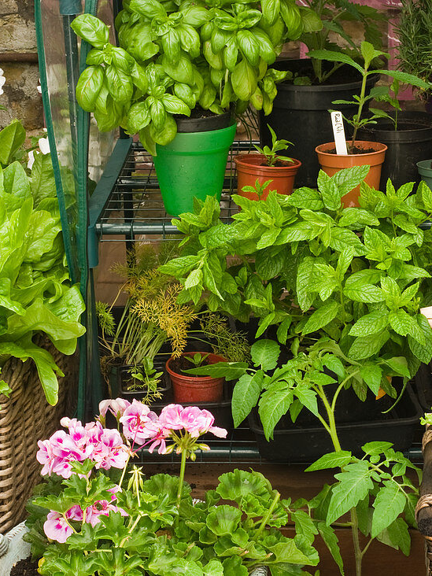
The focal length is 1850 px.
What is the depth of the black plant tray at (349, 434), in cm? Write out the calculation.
Edges: (256, 440), (421, 415)
True span ≈ 24.0 cm
Span in the image = √((421 - 256)² + (440 - 415)²) = 167 px
Depth = focal length · true span / span in the image = 1850 · 24.0 / 167 = 265.9 cm
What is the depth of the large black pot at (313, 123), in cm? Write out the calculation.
Edges: (310, 58), (310, 187)
True span ≈ 18.4 cm
Span in the image = 187 - 58 = 129 px
Depth = focal length · true span / span in the image = 1850 · 18.4 / 129 = 263.9 cm
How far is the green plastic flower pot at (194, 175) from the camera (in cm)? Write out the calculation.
Edges: (178, 132), (178, 215)
True span ≈ 11.6 cm
Span in the image = 215 - 132 = 83 px
Depth = focal length · true span / span in the image = 1850 · 11.6 / 83 = 258.6 cm
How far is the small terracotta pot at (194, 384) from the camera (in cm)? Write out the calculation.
Edges: (170, 378), (223, 378)
True span ≈ 7.9 cm
Span in the image = 223 - 170 = 53 px
Depth = focal length · true span / span in the image = 1850 · 7.9 / 53 = 275.8 cm
